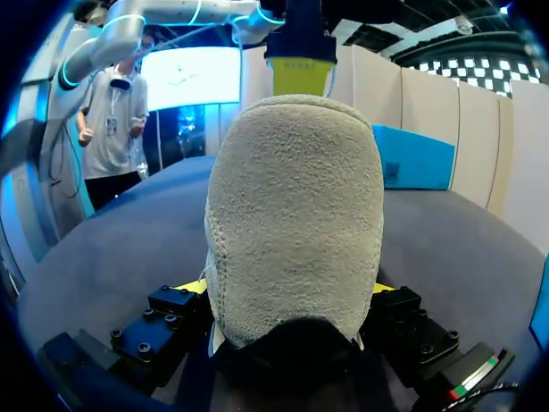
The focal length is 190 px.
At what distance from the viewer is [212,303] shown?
7.0cm

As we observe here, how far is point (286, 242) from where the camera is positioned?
0.059m

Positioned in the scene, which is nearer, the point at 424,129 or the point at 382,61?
the point at 382,61

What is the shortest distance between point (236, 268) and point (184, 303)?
0.107ft

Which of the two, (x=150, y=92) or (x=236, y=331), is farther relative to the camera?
(x=150, y=92)

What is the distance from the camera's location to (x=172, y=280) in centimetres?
14.3

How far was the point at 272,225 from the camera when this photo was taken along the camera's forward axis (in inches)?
2.37

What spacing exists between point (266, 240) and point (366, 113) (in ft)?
6.720

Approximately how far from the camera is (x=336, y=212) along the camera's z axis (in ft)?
0.193

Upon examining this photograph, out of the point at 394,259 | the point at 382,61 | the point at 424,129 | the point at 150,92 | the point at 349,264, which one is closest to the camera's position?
the point at 349,264

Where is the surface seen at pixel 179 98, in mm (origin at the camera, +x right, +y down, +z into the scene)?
(-937, -1043, 1454)

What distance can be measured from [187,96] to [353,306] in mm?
2009

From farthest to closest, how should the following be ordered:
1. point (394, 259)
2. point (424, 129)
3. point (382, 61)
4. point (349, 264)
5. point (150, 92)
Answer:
point (424, 129) → point (382, 61) → point (150, 92) → point (394, 259) → point (349, 264)

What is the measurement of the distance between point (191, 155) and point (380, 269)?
2.244 m

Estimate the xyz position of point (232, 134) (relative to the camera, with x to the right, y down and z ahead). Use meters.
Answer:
(-0.016, -0.026, 0.065)

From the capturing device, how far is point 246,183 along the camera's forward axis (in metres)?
0.062

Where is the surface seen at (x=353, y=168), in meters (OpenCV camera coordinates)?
(0.027, -0.013, 0.060)

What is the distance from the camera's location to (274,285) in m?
0.058

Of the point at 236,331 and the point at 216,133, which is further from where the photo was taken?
the point at 216,133

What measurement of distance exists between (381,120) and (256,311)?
221.9 cm

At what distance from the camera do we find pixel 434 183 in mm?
374

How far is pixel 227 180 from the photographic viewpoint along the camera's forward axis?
65mm

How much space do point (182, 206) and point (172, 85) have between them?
5.842ft
